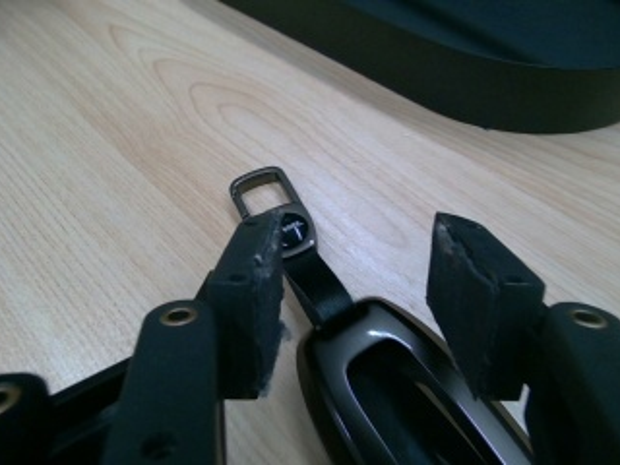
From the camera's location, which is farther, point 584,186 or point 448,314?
point 584,186

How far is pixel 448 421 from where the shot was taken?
3.18 inches

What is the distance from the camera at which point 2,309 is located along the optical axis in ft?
0.441

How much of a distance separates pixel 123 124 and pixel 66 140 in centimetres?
2.3

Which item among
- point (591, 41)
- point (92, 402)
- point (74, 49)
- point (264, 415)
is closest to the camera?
point (92, 402)

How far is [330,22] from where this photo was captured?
18.5 cm

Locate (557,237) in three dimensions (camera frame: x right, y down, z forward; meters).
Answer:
(0.083, 0.002, 0.138)

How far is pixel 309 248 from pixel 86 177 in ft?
0.328

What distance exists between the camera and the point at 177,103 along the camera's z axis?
0.187m

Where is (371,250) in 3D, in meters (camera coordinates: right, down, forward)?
(0.020, 0.006, 0.139)

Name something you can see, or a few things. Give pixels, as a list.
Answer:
- dark key fob (398, 388)

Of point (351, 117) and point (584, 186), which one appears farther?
point (351, 117)

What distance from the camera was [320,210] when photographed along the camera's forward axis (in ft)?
0.489

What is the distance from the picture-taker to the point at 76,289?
137 millimetres

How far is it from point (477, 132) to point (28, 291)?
0.563ft

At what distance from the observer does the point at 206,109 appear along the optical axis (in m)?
0.184

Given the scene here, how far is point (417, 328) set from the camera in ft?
0.302

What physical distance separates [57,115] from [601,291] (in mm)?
221
